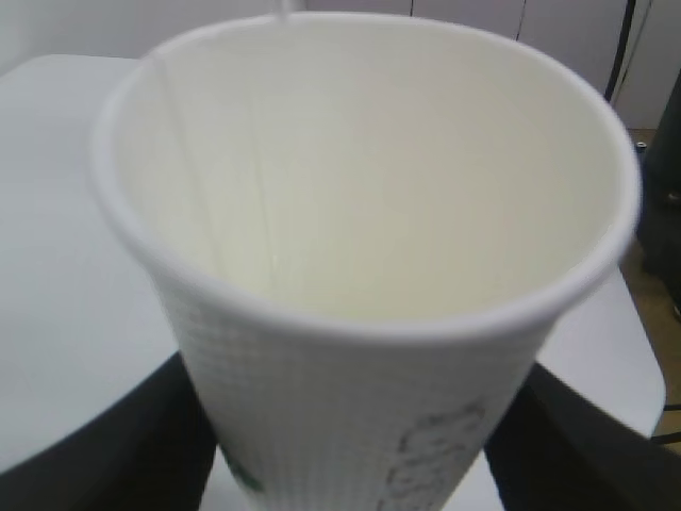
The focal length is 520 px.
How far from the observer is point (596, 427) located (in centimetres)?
8.0

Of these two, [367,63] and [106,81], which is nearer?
[367,63]

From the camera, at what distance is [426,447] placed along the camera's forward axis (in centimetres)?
7.4

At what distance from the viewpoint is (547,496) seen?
8.4 centimetres

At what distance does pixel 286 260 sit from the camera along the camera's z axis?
5.46 inches

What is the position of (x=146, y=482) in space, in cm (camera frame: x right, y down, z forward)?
(-3.0, 3.7, 8.0)

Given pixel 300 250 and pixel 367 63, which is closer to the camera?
pixel 367 63

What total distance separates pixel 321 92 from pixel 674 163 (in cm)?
33.7

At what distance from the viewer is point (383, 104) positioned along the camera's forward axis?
4.62 inches

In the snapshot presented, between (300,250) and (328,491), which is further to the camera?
(300,250)

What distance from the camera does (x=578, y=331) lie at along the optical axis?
294 millimetres

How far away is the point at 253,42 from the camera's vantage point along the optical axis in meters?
0.10

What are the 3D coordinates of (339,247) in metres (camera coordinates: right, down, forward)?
(0.000, 0.002, 0.140)

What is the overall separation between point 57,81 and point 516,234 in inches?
23.09

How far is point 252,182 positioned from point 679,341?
3.990 feet

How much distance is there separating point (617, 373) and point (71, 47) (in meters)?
0.66

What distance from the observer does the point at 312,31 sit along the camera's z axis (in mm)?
109

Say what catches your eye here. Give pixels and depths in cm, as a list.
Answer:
- paper cup (362,277): 14.4 cm
